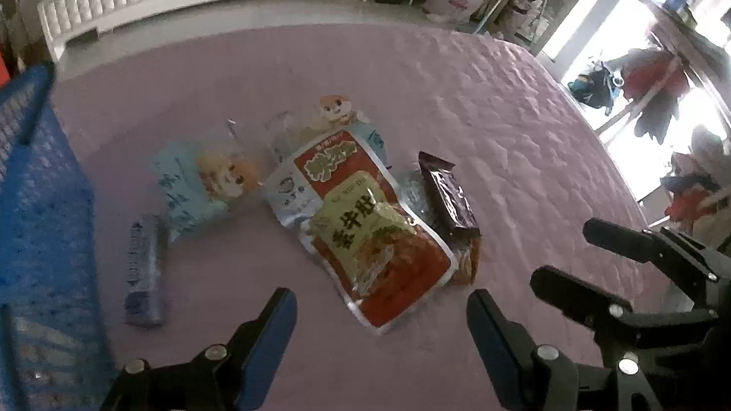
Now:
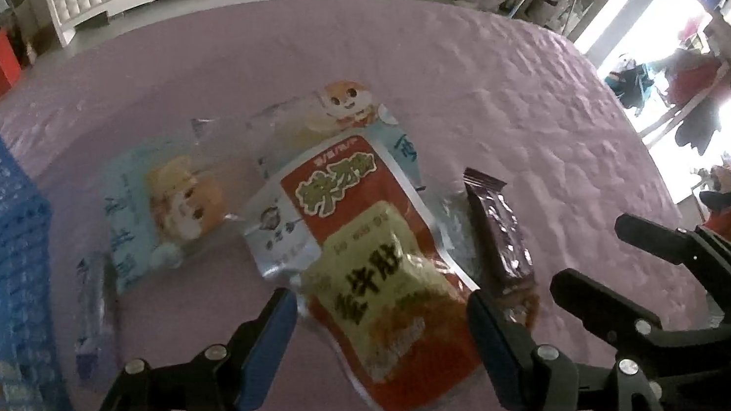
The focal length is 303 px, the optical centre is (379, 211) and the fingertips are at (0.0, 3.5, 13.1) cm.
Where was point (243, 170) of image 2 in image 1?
[264, 156]
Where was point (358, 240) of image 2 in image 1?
[347, 194]
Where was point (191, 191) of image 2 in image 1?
[233, 166]
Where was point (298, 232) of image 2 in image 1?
[307, 192]
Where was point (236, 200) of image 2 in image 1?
[263, 174]
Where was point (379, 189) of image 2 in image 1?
[359, 163]
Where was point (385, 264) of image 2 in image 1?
[364, 208]
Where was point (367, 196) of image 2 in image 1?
[352, 167]
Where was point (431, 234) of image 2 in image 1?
[394, 193]
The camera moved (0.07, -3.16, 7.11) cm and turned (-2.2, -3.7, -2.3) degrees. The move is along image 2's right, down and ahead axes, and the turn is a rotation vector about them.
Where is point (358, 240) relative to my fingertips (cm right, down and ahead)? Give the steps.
Same point in image 1: (347, 194)
Lens distortion: small
Corrected for the turn = (347, 194) rotated by (2.2, 3.7, 2.3) degrees = (368, 182)
Disparity in y = 182 - 240 = -58 px
Pixels from centre = 182 - 211 = -29 px
Depth = (focal length * move down - pixels from centre * move ahead) / disparity = (303 * (-3.16) - (-29) * 7.11) / (-58) = (-957.48 - (-206.19)) / (-58) = -751.29 / (-58) = 13.0 cm
Right of the camera = (x - centre x) * depth / focal length = (358 - 379) * 13.0 / 303 = -0.9 cm
Down from the camera = (y - centre y) * depth / focal length = (240 - 211) * 13.0 / 303 = 1.2 cm
Offset = (right, down, depth) - fingertips = (-0.9, 1.2, 13.0) - (0.0, 3.5, 13.1) = (-0.9, -2.3, -0.1) cm
Between the fingers? no
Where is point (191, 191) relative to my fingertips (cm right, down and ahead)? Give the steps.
Same point in image 1: (233, 166)
Lens distortion: too large to triangulate
Estimated depth: about 12.0 cm
Right of the camera: about -8.7 cm
Down from the camera: about -0.9 cm
Offset = (right, down, depth) - fingertips = (-8.7, -0.9, 12.0) - (0.0, 3.5, 13.1) = (-8.7, -4.4, -1.1) cm
Between the fingers? no
